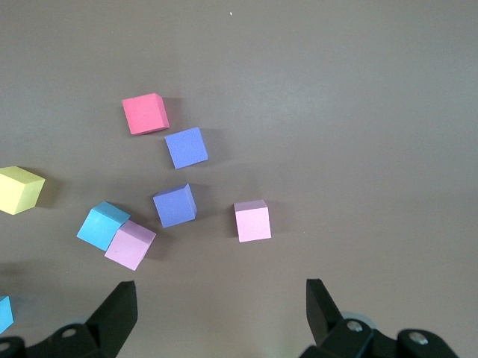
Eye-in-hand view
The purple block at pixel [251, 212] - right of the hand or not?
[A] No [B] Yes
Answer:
B
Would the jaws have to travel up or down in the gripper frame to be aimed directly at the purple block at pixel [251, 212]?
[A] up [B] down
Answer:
B
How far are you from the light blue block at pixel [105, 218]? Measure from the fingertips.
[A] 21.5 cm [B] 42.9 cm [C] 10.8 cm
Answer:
B
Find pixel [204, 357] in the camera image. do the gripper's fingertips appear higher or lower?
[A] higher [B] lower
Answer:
A
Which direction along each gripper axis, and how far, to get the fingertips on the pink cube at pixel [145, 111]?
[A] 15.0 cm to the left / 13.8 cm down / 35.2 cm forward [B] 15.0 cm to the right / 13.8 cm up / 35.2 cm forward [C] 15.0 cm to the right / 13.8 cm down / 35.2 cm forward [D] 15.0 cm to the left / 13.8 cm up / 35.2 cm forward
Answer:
D
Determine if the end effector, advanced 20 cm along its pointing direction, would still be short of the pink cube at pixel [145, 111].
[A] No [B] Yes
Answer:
B
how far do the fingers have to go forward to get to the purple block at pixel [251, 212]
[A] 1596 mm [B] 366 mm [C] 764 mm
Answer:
B
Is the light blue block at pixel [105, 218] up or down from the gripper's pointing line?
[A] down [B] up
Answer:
A
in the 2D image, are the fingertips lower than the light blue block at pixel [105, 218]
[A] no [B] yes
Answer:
B
